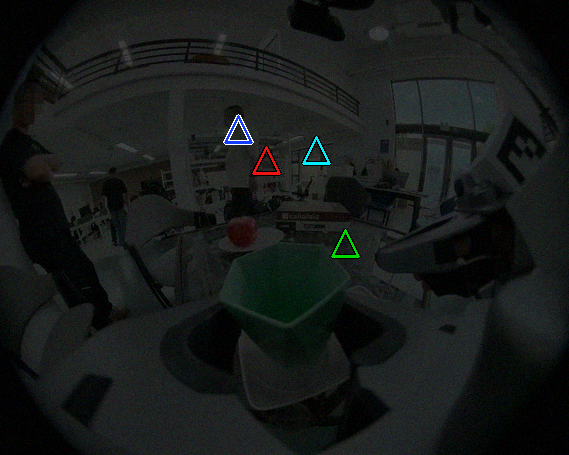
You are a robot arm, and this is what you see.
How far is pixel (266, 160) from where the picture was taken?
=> 237.3 cm.
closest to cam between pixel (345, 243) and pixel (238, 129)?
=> Pixel (345, 243).
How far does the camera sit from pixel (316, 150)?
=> 508.5 cm.
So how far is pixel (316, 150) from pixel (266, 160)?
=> 378.5 cm.
